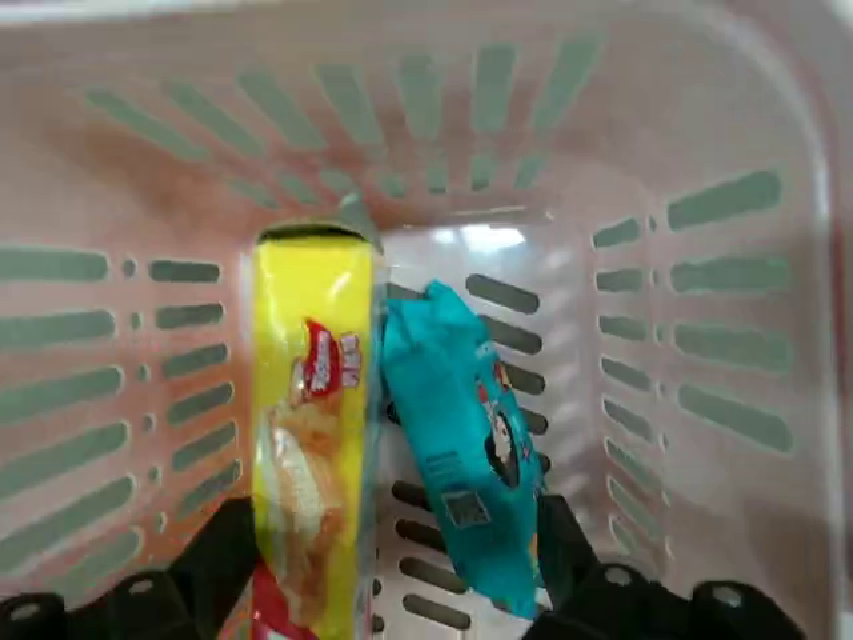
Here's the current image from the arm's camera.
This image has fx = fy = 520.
**Question:** Quick check: the teal packet at 465,440 wider than 0.02 m?
**Answer:** Yes

**Question:** Longest side of the teal packet at 465,440 — how long in m? No need to be exact. Leave out the unit.
**Answer:** 0.12

**Question:** In this image, which is closer: the teal packet at 465,440 or the yellow packet at 315,440?
**Answer:** yellow packet

